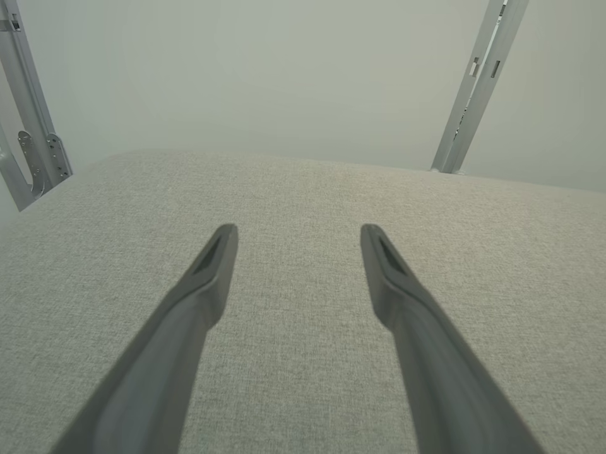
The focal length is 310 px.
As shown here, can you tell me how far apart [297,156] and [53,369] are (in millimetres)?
662

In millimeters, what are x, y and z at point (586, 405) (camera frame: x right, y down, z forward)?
(176, 111, 190)

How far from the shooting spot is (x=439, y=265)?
275 millimetres

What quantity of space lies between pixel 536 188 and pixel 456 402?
0.512 m

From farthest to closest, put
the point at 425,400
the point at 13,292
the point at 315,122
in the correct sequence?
the point at 315,122 → the point at 13,292 → the point at 425,400

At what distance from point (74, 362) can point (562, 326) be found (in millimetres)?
341

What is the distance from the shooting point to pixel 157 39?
2.019 ft

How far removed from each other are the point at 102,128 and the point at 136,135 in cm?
8.5

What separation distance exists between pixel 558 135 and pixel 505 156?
4.74 inches

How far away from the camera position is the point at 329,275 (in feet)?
0.827

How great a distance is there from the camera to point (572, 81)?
2.156 ft

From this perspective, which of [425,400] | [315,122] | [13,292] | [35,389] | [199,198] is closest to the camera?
[425,400]

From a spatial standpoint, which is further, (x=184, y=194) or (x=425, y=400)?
(x=184, y=194)

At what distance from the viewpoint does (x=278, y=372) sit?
0.621ft

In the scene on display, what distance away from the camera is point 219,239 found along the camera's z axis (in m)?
0.094

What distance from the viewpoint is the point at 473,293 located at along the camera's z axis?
25.2cm

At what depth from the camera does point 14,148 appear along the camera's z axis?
0.645 m

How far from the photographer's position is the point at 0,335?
189 mm

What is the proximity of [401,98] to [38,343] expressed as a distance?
734mm

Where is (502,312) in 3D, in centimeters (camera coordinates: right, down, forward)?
(15.2, 6.5, 23.9)

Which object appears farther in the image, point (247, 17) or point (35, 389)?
point (247, 17)

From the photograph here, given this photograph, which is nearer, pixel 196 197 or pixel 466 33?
pixel 196 197

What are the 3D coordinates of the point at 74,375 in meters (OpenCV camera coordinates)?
(-0.136, 0.089, 0.175)
